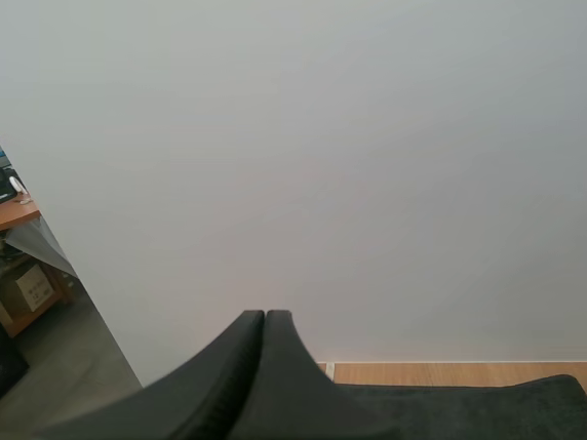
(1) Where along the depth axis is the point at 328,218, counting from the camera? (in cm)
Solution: about 44.1cm
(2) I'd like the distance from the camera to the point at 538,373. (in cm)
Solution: about 45.6cm
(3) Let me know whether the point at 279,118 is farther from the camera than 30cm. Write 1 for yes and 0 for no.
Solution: 1
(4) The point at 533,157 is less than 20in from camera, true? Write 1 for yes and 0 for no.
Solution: 1
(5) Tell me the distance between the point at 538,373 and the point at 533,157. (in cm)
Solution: about 26.8cm
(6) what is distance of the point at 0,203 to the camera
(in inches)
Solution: about 79.9in
